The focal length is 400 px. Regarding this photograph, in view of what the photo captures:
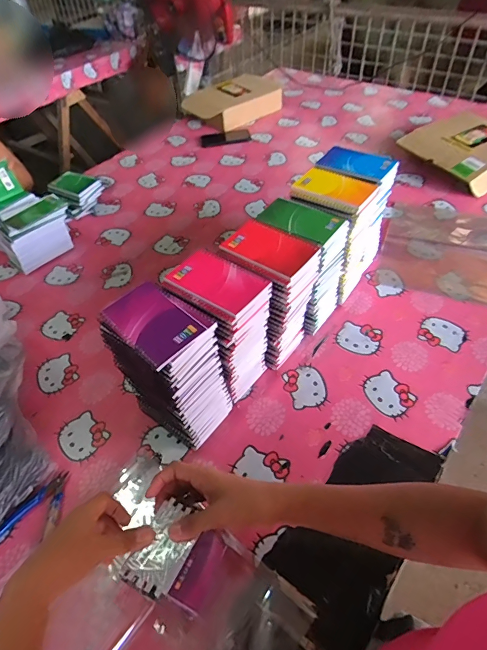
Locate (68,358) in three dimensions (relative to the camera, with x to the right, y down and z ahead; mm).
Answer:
(-348, 67, 787)

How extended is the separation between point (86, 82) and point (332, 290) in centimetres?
217.8

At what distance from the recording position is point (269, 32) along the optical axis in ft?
6.042

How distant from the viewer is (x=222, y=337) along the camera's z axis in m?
0.552

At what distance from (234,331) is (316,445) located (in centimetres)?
24.8

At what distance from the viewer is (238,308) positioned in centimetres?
52.4

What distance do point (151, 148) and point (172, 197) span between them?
1.229 ft

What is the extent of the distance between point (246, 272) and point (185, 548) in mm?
356

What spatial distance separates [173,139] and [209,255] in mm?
985

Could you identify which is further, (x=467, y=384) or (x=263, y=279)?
(x=467, y=384)

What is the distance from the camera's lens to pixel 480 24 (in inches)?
60.36

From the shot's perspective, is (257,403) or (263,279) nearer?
(263,279)

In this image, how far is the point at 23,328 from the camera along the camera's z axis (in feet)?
2.780

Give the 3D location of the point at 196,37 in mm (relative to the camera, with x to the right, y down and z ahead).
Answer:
(-231, -1401, 1933)

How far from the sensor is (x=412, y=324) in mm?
802

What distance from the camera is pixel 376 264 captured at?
931 mm

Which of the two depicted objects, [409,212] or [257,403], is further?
[409,212]

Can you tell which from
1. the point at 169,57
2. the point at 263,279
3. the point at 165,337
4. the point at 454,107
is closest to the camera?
the point at 165,337

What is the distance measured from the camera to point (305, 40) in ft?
5.715

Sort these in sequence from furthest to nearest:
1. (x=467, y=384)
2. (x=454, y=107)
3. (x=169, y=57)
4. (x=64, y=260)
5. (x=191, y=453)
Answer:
(x=169, y=57) > (x=454, y=107) > (x=64, y=260) > (x=467, y=384) > (x=191, y=453)

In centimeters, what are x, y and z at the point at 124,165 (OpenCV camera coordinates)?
(-39.8, -53.2, 132.3)

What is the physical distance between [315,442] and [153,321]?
1.095 ft

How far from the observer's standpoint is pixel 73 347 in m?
0.804
